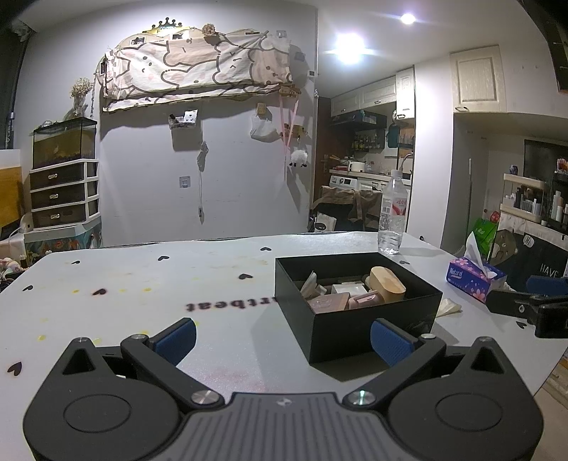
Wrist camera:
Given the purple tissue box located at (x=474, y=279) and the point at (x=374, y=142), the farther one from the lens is the point at (x=374, y=142).
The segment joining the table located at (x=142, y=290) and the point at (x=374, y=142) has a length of 330.5 cm.
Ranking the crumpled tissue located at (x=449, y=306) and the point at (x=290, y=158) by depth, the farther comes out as the point at (x=290, y=158).
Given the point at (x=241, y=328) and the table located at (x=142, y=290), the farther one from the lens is the table located at (x=142, y=290).
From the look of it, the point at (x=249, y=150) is 122.4 cm from the camera.
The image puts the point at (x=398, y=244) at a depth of 66.6 cm.
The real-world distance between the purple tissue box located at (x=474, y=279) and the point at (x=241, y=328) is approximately 44.6 cm.
